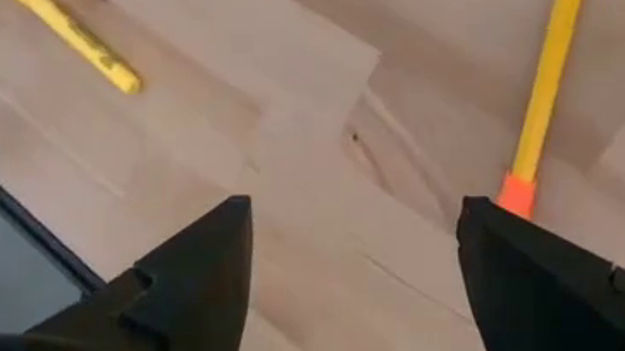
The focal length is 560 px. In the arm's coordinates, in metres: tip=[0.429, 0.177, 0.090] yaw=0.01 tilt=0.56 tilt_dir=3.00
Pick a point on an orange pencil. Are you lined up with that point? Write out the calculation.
Orange pencil: at (563, 16)
Going straight down, the gripper lands at: (489, 112)
Offset right in the image: about 0.019 m
Offset up in the image: about 0.034 m
Image right, in the arm's axes = (cos(yaw), sin(yaw)) = (cos(0.01), sin(0.01)) = (1.000, 0.010)
Image up, in the arm's axes = (-sin(yaw), cos(yaw)) = (-0.010, 1.000)
Move = offset right * image right + offset up * image up = 0.019 * (1.000, 0.010) + 0.034 * (-0.010, 1.000) = (0.019, 0.034) m
Target = tip + move = (0.429, 0.177) + (0.019, 0.034) = (0.448, 0.211) m
Distance to move = sqrt(0.019^2 + 0.034^2) = 0.039 m
Lined up (within 0.02 m)? 0.039 >= 0.02, so no
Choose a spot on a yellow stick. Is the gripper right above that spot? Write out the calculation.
Yellow stick: at (47, 9)
Going straight down, the gripper lands at: (489, 112)
Offset right in the image: about -0.212 m
Offset up in the image: about 0.026 m
Image right, in the arm's axes = (cos(yaw), sin(yaw)) = (cos(0.01), sin(0.01)) = (1.000, 0.010)
Image up, in the arm's axes = (-sin(yaw), cos(yaw)) = (-0.010, 1.000)
Move = offset right * image right + offset up * image up = -0.212 * (1.000, 0.010) + 0.026 * (-0.010, 1.000) = (-0.212, 0.024) m
Target = tip + move = (0.429, 0.177) + (-0.212, 0.024) = (0.217, 0.201) m
Distance to move = sqrt((-0.212)^2 + 0.024^2) = 0.213 m
Lined up (within 0.02 m)? 0.213 >= 0.02, so no
